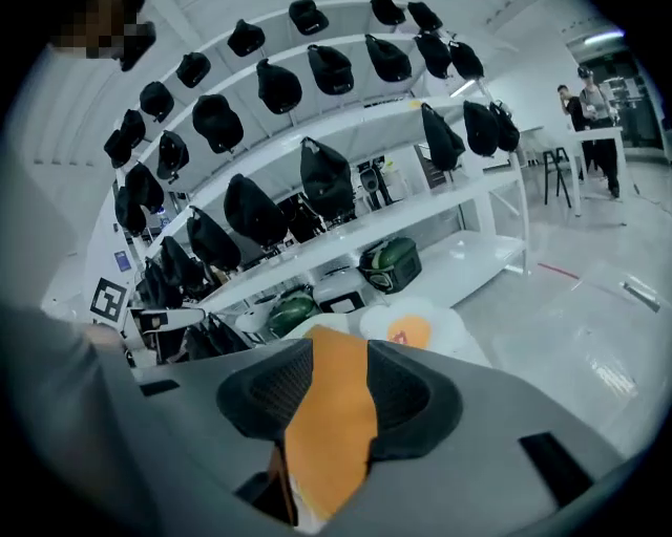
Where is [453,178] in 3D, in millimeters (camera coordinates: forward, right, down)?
(1030, 940, -690)

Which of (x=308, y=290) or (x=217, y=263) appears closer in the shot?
(x=217, y=263)

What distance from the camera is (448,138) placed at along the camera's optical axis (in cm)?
38.3

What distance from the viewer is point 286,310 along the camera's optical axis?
82.0cm

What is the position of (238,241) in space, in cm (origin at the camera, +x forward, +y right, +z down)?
(161.5, -108.9, -25.1)

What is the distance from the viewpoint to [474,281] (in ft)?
2.166

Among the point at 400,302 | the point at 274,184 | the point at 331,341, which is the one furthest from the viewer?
the point at 274,184

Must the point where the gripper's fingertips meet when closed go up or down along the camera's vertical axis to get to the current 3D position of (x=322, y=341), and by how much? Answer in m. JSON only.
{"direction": "down", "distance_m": 0.193}

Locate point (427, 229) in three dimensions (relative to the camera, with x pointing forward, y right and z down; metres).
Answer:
(1.186, 0.745, -0.286)

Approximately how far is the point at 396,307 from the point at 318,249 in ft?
1.113

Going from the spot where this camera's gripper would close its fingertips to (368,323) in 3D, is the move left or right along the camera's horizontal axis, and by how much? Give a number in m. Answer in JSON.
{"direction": "right", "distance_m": 0.118}

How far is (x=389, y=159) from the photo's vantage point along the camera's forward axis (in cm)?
297.4

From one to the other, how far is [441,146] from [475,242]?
842 millimetres

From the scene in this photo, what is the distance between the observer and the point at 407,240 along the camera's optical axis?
0.902m

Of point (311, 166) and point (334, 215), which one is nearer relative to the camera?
point (311, 166)

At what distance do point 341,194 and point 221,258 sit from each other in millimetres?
456

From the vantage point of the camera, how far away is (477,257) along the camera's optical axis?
79.0 centimetres

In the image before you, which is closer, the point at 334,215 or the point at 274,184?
the point at 334,215

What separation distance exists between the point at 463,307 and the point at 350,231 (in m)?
0.766

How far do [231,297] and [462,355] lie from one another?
2.646ft

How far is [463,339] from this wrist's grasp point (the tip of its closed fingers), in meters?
0.448

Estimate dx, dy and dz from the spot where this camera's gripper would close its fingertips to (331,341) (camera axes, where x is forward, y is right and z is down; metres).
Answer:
(0.359, -0.009, 0.186)

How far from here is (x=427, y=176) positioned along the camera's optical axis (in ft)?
9.016

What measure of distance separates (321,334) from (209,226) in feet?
1.761

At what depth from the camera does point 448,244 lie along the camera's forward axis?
1074 mm

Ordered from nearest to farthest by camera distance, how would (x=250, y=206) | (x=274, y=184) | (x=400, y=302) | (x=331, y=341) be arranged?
1. (x=250, y=206)
2. (x=331, y=341)
3. (x=400, y=302)
4. (x=274, y=184)

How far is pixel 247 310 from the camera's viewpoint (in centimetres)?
99.4
